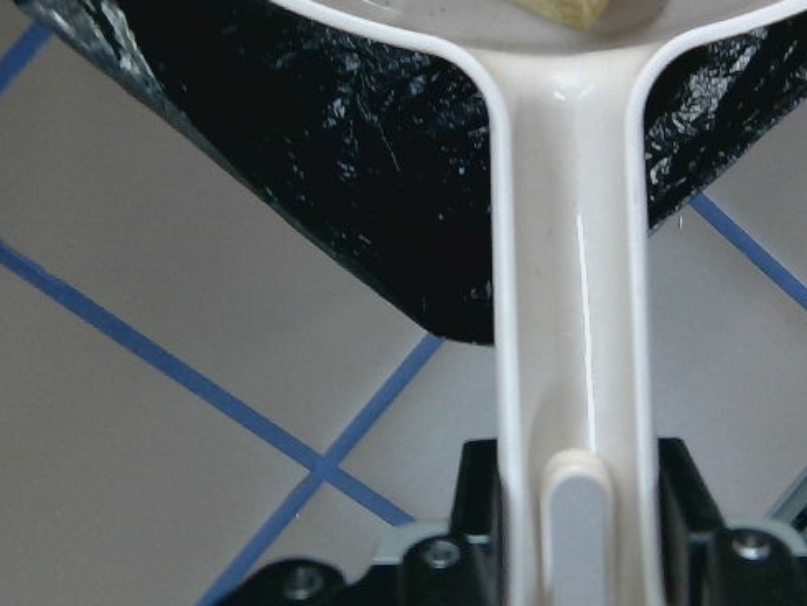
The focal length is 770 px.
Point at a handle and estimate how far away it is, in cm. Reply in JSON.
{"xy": [575, 440], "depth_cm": 14.9}
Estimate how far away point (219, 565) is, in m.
0.415
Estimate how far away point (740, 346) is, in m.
0.453
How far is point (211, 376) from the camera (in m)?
0.397
